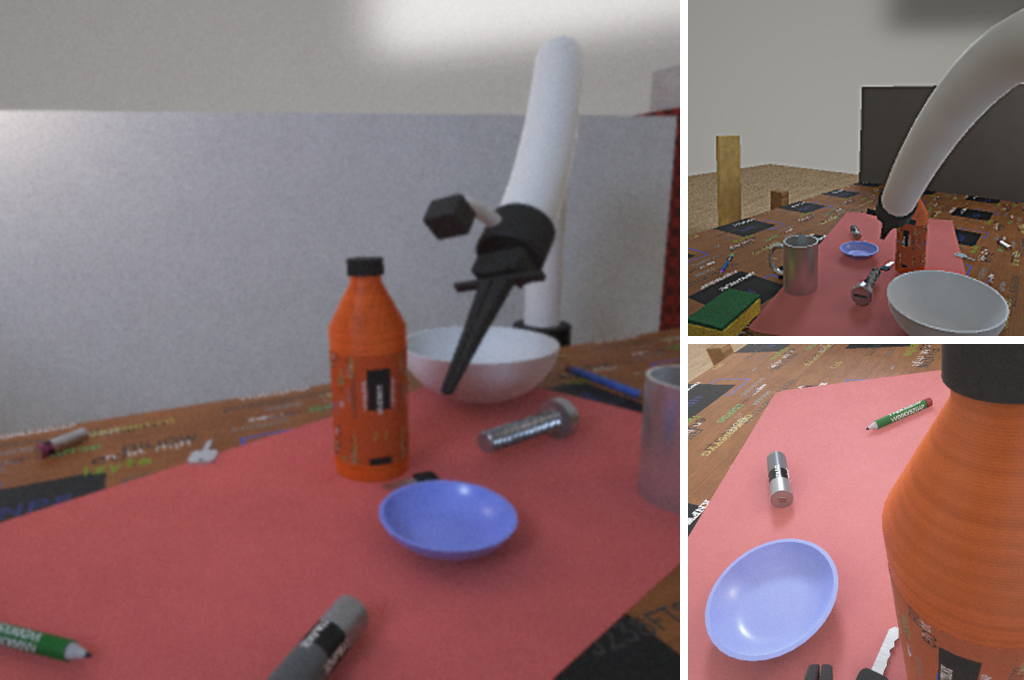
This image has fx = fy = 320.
(1) In this image, which is closer: the key located at (880, 659) or the pen located at (901, 414)?
Solution: key
(2) In this image, which is closer: the battery located at (778, 479) or the bowl located at (771, 600)?
Solution: bowl
(3) In this image, which is closer: the surface at (688, 568) or the bottle located at (1004, 516)?
Solution: bottle located at (1004, 516)
(4) In this image, which is closer: the surface at (979, 536) or the surface at (737, 568)?
Solution: surface at (979, 536)
(5) In this image, which is closer: the surface at (865, 385) or the surface at (735, 523)?
Solution: surface at (735, 523)
(6) In this image, which is closer: the surface at (712, 371) or the surface at (836, 533)?
Solution: surface at (836, 533)
(7) Roughly how far is the bottle located at (1004, 516) from the key located at (880, 659) in the actual scene (centimeters)? Number only.
Solution: 15.2
